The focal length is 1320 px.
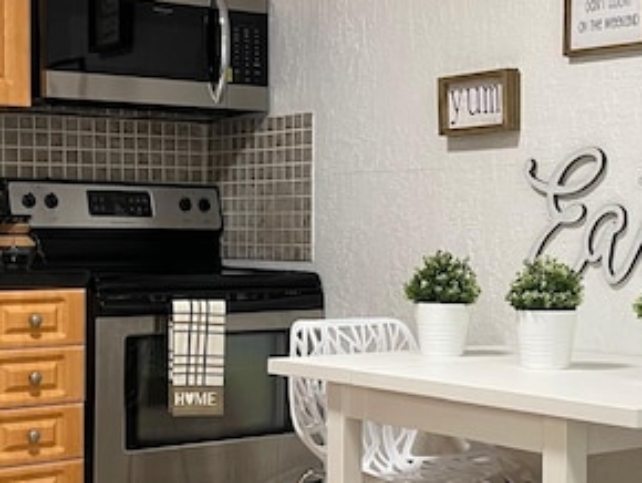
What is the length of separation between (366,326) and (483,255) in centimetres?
35

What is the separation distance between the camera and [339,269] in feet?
12.6

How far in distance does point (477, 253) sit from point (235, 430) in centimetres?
89

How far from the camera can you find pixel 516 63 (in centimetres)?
324

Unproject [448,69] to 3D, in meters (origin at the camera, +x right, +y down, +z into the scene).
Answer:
(0.33, -0.45, 3.44)

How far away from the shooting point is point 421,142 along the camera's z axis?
3.53 meters

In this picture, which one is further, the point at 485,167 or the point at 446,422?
the point at 485,167

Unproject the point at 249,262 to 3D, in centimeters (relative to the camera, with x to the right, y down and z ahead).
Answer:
(-23, 7, 423)

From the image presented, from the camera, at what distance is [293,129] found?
158 inches

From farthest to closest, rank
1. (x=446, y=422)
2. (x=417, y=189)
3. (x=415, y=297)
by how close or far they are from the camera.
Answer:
(x=417, y=189), (x=415, y=297), (x=446, y=422)

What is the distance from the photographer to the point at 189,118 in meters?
4.33

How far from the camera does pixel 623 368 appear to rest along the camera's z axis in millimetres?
2612

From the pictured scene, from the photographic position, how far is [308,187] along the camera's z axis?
3.95 m

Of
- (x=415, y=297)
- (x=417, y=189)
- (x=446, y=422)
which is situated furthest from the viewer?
(x=417, y=189)

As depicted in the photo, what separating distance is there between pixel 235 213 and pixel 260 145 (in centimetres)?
26

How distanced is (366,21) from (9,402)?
4.69 feet

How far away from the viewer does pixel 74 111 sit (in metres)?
4.12

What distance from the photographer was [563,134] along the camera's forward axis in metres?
3.10

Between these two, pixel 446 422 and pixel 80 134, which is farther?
pixel 80 134

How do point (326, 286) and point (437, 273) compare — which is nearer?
point (437, 273)

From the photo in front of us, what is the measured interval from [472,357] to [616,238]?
17.6 inches

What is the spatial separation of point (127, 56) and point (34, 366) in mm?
960

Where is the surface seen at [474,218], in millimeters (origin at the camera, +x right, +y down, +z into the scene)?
(393, -59, 3359)
